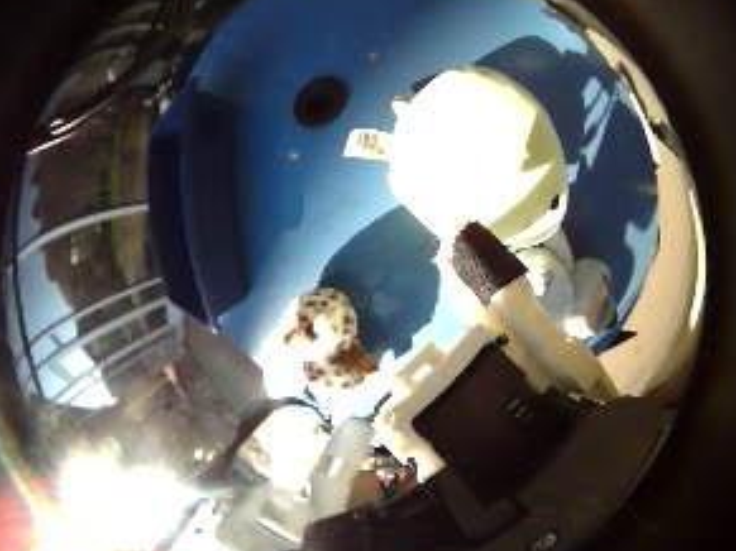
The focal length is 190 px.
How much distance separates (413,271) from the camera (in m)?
0.214

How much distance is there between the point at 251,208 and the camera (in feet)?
0.838

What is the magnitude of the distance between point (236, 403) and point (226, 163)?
4190mm

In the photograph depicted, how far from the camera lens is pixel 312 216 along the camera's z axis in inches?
9.00

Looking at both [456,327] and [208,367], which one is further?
[208,367]

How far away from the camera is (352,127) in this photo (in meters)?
0.177

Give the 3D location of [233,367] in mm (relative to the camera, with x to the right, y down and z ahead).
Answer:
(-1732, 1233, 2029)

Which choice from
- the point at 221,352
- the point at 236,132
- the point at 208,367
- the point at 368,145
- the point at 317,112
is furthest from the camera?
the point at 208,367

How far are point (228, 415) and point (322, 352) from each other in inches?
217.14

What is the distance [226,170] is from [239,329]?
341 millimetres

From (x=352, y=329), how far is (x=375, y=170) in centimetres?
18.0

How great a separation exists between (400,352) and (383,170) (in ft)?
0.754

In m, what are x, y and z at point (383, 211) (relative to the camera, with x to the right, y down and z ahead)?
(0.017, -0.069, 0.201)

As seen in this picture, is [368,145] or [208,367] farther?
[208,367]

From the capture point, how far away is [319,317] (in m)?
0.193

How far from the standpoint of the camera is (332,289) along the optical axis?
0.238 m

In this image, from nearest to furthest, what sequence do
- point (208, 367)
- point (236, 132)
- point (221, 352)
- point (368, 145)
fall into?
1. point (368, 145)
2. point (236, 132)
3. point (221, 352)
4. point (208, 367)

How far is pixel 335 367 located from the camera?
8.35 inches

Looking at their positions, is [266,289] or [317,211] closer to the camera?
[317,211]

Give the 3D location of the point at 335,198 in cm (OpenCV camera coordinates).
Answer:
(-3.7, -9.0, 21.2)

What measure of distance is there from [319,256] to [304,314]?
0.264ft

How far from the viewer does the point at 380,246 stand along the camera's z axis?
216 millimetres

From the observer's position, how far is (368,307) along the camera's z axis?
24.8 cm
